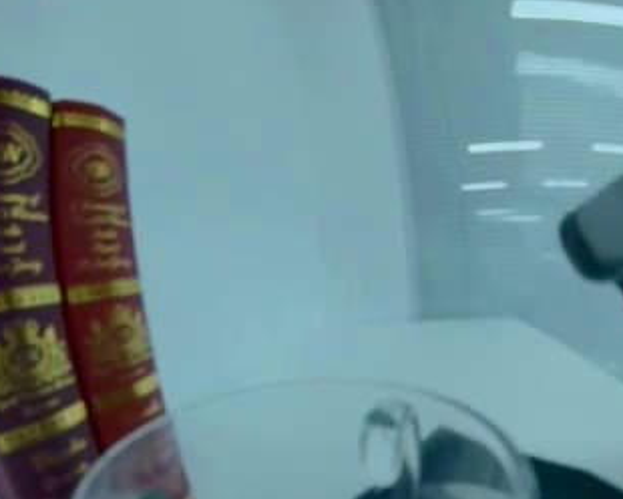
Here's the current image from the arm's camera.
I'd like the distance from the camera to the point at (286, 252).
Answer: 74.4 centimetres
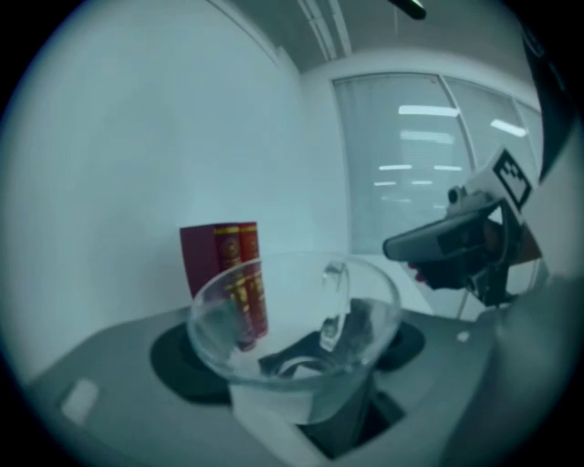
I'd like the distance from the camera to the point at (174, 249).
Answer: 26.0 centimetres
